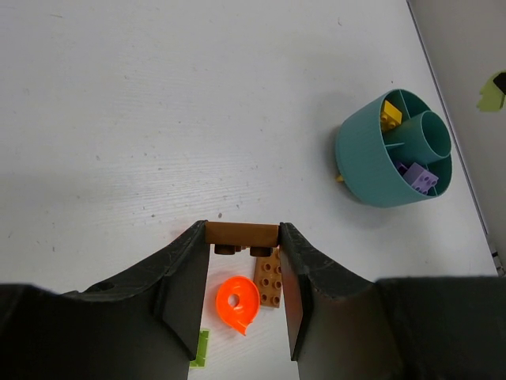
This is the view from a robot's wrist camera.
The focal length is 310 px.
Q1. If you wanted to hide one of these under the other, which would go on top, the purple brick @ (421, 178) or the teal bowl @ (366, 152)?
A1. the teal bowl

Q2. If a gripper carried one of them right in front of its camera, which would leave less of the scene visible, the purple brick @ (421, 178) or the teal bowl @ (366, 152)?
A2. the teal bowl

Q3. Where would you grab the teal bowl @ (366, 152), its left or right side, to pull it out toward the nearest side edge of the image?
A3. right

